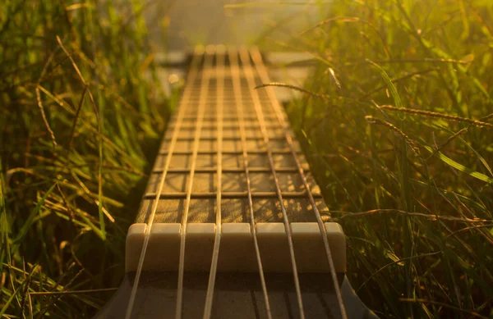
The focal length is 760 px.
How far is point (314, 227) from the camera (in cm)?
17.6
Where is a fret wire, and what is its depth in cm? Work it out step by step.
Pixel: (229, 194)
Edges: (144, 196), (321, 196)
Size in pixels = 321 − 144 = 177 px
Physical size ≈ 4.6 cm
Distance from the camera = focal length × physical size / size in pixels = 760 × 4.6 / 177 = 19.8 cm
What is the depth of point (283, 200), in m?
0.192
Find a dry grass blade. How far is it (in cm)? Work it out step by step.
Pixel: (71, 292)
Edges: (29, 293), (117, 289)
Size in pixels = √((117 − 29)² + (293 − 289)²) = 88 px
Physical size ≈ 1.9 cm
Distance from the camera = focal length × physical size / size in pixels = 760 × 1.9 / 88 = 16.4 cm
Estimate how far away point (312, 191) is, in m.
0.196
